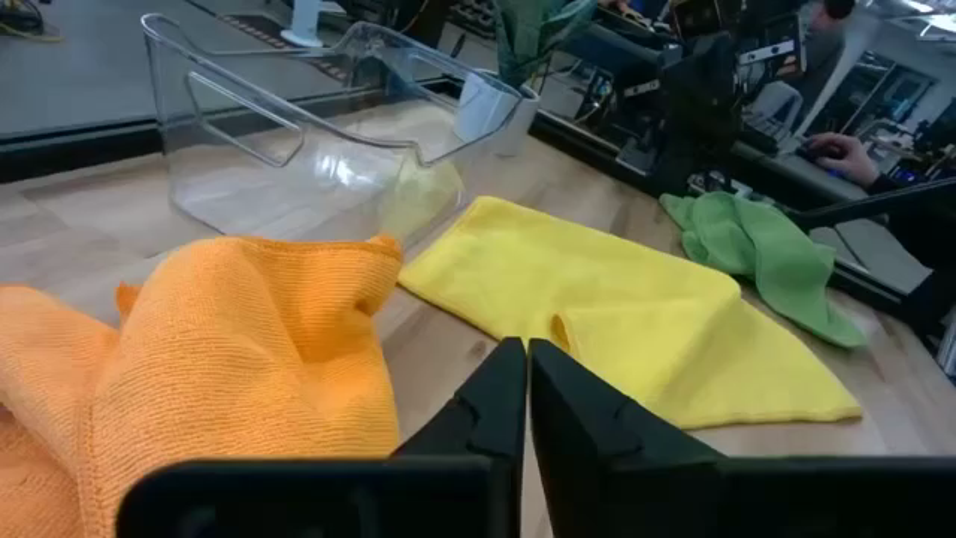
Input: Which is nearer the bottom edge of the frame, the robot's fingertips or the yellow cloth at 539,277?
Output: the robot's fingertips
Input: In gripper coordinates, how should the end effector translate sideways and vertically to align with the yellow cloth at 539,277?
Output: right: 3 cm / down: 6 cm
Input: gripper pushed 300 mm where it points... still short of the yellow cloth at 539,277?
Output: nope
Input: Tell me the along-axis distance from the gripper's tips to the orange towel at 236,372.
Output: about 4 cm
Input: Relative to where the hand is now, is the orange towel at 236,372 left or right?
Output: left
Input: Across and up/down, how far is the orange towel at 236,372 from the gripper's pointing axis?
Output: left: 9 cm / down: 3 cm
